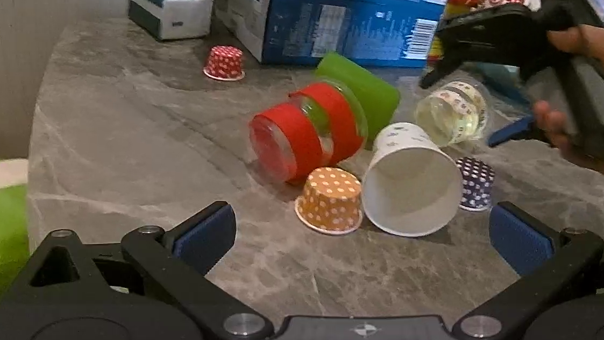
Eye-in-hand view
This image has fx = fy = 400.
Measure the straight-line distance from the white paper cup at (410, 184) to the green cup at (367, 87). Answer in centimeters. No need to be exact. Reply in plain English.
Between the white paper cup at (410, 184) and the green cup at (367, 87), the distance is 13 centimeters.
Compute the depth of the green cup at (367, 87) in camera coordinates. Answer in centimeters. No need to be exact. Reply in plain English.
Measured from the camera, the green cup at (367, 87) is 38 centimeters away.
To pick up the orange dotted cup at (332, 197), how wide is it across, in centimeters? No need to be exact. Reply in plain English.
The orange dotted cup at (332, 197) measures 5 centimeters across.
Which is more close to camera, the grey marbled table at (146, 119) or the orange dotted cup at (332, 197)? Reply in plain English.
Between the grey marbled table at (146, 119) and the orange dotted cup at (332, 197), the one more in the foreground is the orange dotted cup.
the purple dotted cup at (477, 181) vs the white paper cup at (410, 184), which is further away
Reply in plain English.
Seen from the camera, of the purple dotted cup at (477, 181) and the white paper cup at (410, 184) the further one is the purple dotted cup.
